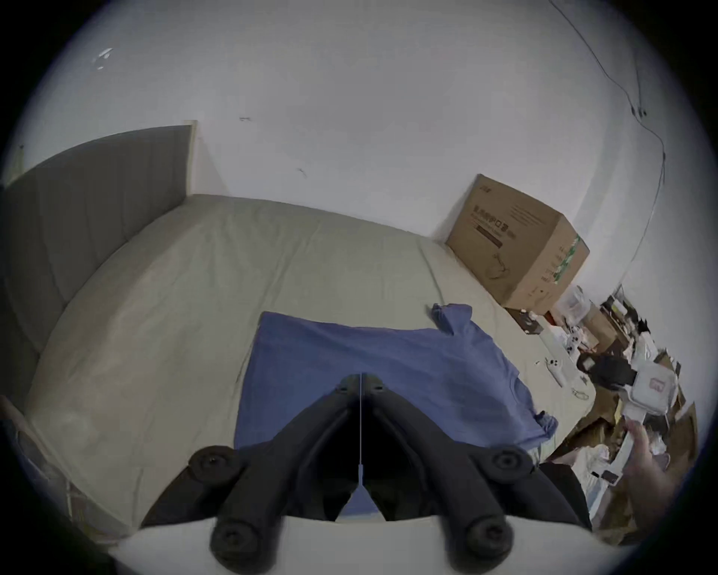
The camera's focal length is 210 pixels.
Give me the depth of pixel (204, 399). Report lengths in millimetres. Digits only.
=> 238
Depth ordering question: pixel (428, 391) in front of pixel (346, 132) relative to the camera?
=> Yep
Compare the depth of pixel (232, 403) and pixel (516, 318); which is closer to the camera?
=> pixel (232, 403)
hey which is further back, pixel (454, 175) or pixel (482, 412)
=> pixel (454, 175)
